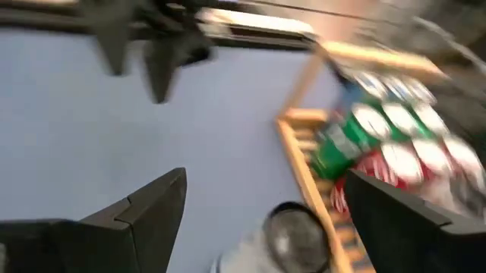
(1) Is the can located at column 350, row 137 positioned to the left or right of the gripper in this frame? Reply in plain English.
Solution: The can located at column 350, row 137? right.
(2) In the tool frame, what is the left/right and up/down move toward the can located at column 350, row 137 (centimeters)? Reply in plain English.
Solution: Move the gripper 13.0 centimetres right and 6.0 centimetres down.
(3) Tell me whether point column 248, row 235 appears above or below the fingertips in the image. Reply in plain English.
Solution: Point column 248, row 235 appears below the fingertips in the image.
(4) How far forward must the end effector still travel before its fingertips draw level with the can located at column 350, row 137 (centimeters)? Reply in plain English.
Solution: 21.6 centimetres in the pointing direction.
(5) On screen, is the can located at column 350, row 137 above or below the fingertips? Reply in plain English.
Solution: In the image, the can located at column 350, row 137 is above the fingertips.
